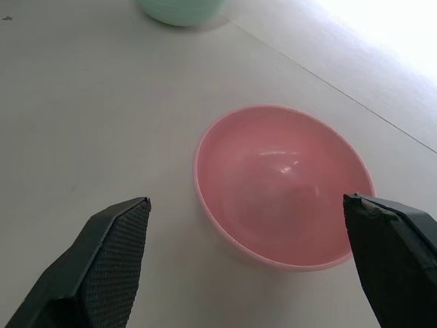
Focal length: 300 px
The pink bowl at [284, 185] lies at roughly 255 millimeters from the camera.
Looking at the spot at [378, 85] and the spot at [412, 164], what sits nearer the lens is the spot at [412, 164].
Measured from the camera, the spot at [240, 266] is 214 millimeters away.
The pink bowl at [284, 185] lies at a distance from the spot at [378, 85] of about 236 millimeters.
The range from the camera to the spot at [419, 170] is 315 millimeters.
